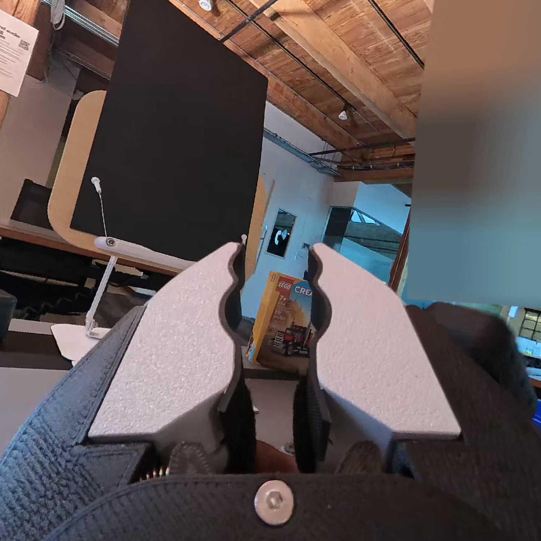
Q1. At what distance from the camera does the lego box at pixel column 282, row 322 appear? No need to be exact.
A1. approx. 68 cm

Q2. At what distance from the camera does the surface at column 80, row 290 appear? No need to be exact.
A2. approx. 158 cm

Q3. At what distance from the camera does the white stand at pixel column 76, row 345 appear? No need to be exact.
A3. approx. 49 cm

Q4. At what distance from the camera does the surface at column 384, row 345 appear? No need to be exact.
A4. approx. 8 cm

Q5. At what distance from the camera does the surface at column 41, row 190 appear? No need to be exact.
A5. approx. 207 cm

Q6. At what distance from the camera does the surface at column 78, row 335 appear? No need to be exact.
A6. approx. 53 cm

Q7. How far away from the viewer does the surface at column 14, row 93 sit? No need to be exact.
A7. approx. 207 cm

